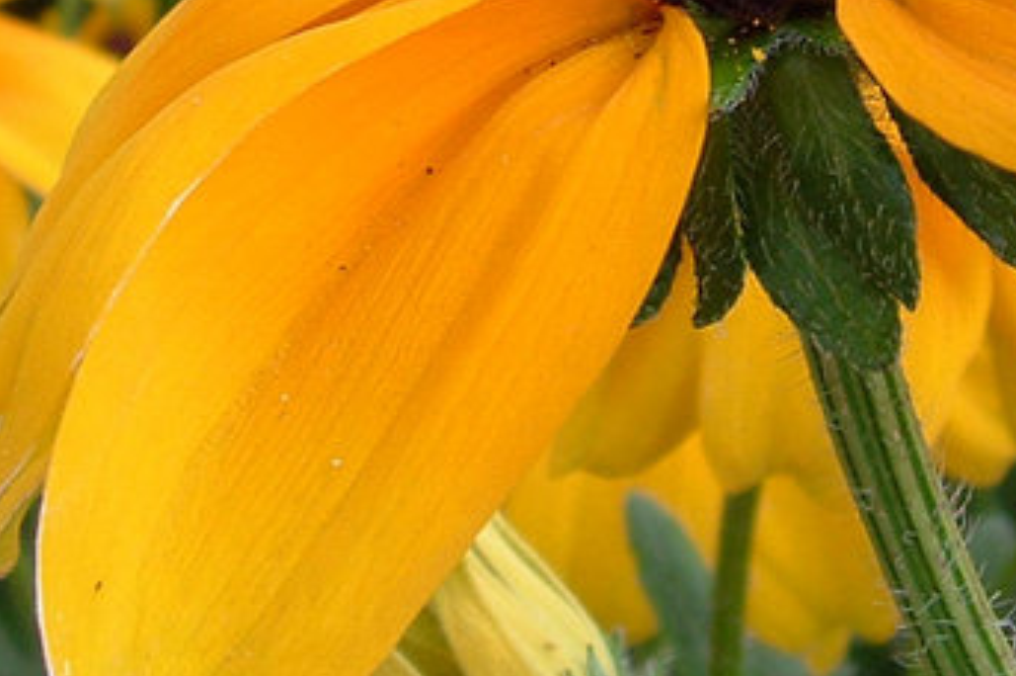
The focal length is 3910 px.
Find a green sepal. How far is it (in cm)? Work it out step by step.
Position in the image: (807, 259)
Opposite edges: (733, 137), (878, 366)
Size in the image = √((878 - 733)² + (366 - 137)²) = 271 px
True size ≈ 1.4 cm
Depth = focal length × true size / size in the image = 3910 × 1.4 / 271 = 20.2 cm
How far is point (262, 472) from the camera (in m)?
0.19
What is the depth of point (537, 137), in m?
0.20
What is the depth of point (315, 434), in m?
0.19
